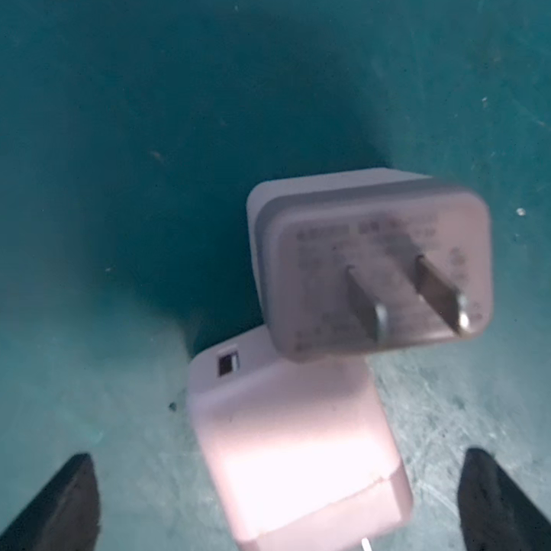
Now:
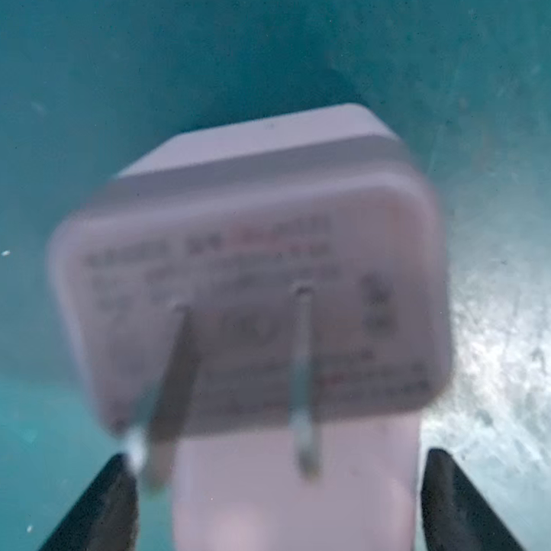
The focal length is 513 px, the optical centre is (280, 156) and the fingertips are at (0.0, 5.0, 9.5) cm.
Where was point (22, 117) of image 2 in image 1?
[142, 162]
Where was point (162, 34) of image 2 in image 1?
[258, 112]
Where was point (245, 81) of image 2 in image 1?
[312, 147]
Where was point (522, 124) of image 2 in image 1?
[484, 188]
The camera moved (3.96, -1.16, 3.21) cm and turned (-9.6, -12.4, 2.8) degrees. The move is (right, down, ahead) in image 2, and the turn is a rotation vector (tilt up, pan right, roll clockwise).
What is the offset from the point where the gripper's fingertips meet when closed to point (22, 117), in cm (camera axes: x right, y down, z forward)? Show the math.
In image 1: (142, 162)
Lens distortion: small
Without the rotation = (142, 162) rotated by (9.6, 12.4, -2.8) degrees = (254, 80)
Disparity in x = 254 − 22 = 232 px
Pixels from centre = 254 − 280 = -26 px
Depth = (focal length × move right − pixels from centre × move ahead) ÷ disparity = (513 × 3.96 − (-26) × 3.21) ÷ 232 = (2031.48 − (-83.46)) ÷ 232 = 2114.94 ÷ 232 = 9.1 cm
Right of the camera = (x − centre x) × depth ÷ focal length = (22 − 280) × 9.1 ÷ 513 = -4.6 cm
Down from the camera = (y − centre y) × depth ÷ focal length = (117 − 156) × 9.1 ÷ 513 = -0.7 cm
Offset = (right, down, depth) − fingertips = (-4.6, -0.7, 9.1) − (0.0, 5.0, 9.5) = (-4.6, -5.7, -0.4) cm
Would closing now pinch that exact spot? no
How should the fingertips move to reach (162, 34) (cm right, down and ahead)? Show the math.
In image 1: (258, 112)
Lens distortion: small
Without the rotation = (258, 112) rotated by (9.6, 12.4, -2.8) degrees = (367, 20)
Disparity in x = 367 − 162 = 205 px
Pixels from centre = 367 − 280 = 87 px
Depth = (focal length × move right − pixels from centre × move ahead) ÷ disparity = (513 × 3.96 − 87 × 3.21) ÷ 205 = (2031.48 − 279.27) ÷ 205 = 1752.21 ÷ 205 = 8.5 cm
Right of the camera = (x − centre x) × depth ÷ focal length = (162 − 280) × 8.5 ÷ 513 = -2.0 cm
Down from the camera = (y − centre y) × depth ÷ focal length = (34 − 156) × 8.5 ÷ 513 = -2.0 cm
Offset = (right, down, depth) − fingertips = (-2.0, -2.0, 8.5) − (0.0, 5.0, 9.5) = (-2.0, -7.0, -1.0) cm
Would closing now pinch that exact spot? no
